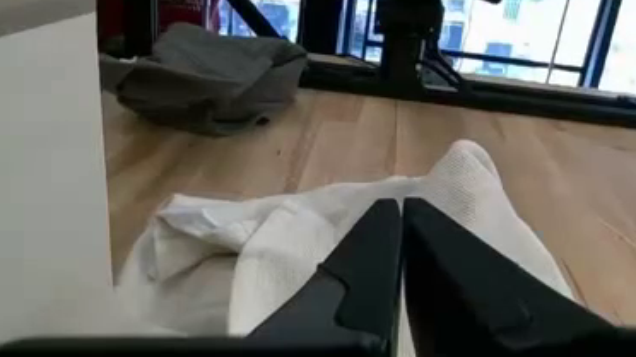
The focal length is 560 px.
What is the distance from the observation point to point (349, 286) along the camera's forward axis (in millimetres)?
70

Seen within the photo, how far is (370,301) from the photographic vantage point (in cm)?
6.6

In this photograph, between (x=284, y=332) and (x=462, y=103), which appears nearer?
(x=284, y=332)

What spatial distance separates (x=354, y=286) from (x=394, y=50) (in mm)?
677

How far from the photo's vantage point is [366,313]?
63 mm

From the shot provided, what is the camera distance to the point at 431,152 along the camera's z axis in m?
0.58

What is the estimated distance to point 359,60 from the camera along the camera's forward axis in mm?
803

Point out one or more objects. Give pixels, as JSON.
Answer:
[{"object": "white towel", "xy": [320, 250]}]

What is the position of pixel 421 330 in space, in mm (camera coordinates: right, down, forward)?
(17, 24, 90)

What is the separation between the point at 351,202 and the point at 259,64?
28.9 centimetres

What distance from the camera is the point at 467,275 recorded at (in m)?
0.07

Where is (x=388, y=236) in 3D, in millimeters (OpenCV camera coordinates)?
(11, 9, 86)

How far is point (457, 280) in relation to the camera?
7.1cm

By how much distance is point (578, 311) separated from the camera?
0.06 m

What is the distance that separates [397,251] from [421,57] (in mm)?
676

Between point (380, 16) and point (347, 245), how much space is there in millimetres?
657

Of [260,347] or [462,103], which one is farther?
[462,103]
